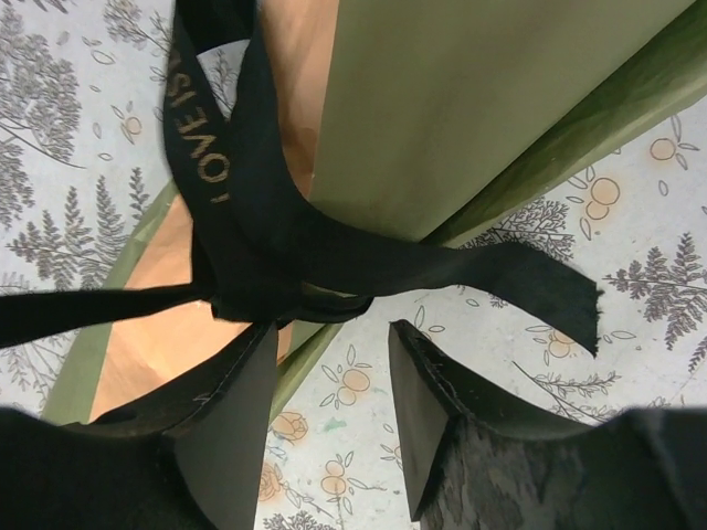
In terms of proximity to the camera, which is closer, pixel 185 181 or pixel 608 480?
pixel 608 480

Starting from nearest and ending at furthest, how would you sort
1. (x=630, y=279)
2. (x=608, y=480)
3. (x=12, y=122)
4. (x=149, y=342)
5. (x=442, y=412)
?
(x=608, y=480) → (x=442, y=412) → (x=149, y=342) → (x=630, y=279) → (x=12, y=122)

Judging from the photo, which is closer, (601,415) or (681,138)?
(681,138)

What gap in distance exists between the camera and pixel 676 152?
7.14 inches

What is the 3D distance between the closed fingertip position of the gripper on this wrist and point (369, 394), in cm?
8.8

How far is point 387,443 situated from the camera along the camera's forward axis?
230mm

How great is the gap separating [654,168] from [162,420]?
0.629 feet

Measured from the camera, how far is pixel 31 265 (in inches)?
9.44

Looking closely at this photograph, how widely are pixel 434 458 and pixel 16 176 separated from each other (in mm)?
247

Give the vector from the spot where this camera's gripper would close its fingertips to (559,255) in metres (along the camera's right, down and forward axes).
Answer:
(0.090, -0.024, 0.048)

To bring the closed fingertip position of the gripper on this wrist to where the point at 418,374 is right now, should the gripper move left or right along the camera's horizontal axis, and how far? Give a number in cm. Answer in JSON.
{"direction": "right", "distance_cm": 2.0}

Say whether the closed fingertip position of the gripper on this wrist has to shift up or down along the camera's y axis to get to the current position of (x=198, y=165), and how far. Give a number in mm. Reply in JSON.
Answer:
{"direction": "up", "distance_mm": 47}

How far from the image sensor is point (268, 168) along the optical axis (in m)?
0.123

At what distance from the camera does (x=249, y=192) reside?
124 millimetres

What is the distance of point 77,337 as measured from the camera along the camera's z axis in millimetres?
244

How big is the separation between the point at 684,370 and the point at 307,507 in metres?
0.186

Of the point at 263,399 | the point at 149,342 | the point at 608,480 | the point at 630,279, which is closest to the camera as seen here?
the point at 608,480

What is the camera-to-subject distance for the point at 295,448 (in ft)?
0.783

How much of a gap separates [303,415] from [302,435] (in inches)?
0.45

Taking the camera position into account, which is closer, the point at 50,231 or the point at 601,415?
the point at 601,415

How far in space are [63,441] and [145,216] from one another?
20.2cm

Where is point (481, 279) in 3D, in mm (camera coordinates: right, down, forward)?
(53, 6, 202)

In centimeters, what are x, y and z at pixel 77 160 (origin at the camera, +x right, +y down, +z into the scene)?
(-13.2, -5.0, 22.2)

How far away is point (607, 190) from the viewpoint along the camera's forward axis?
188 mm

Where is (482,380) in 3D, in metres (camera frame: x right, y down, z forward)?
(0.025, 0.023, 0.095)

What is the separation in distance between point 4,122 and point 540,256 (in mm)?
255

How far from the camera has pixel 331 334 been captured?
0.714ft
